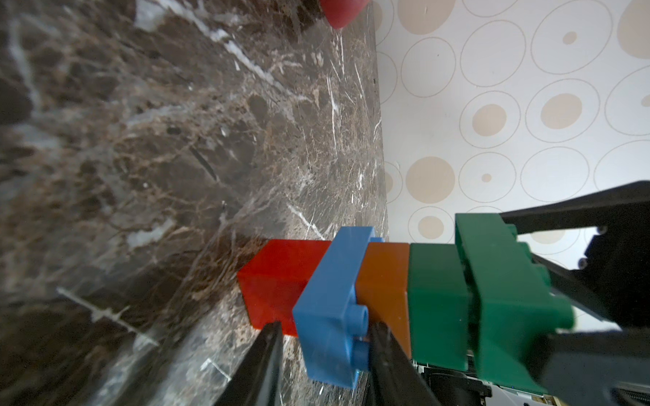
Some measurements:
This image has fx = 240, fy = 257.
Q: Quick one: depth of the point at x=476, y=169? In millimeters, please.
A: Roughly 532mm.
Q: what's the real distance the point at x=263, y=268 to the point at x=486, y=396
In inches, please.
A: I'd say 14.0in.
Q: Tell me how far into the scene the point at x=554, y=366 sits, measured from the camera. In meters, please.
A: That's 0.067m.
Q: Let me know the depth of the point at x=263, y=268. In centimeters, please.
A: 11.9cm, roughly.
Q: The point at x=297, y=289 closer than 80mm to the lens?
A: nope
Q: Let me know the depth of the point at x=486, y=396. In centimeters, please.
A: The point at x=486, y=396 sits about 30.8cm away.
